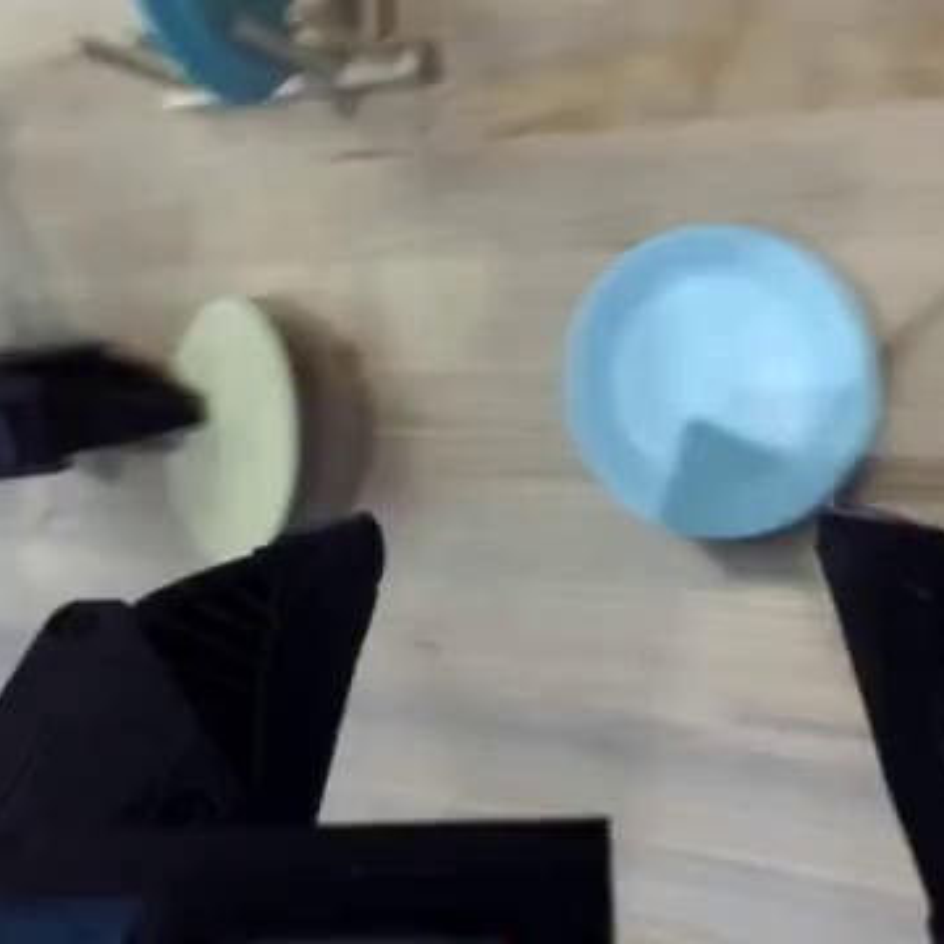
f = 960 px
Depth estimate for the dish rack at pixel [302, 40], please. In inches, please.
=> 14.5 in or so.
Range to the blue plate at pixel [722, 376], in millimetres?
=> I'd say 348 mm.
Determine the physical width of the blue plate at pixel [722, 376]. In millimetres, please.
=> Maybe 117 mm.
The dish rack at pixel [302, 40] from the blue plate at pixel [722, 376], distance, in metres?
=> I get 0.206 m.
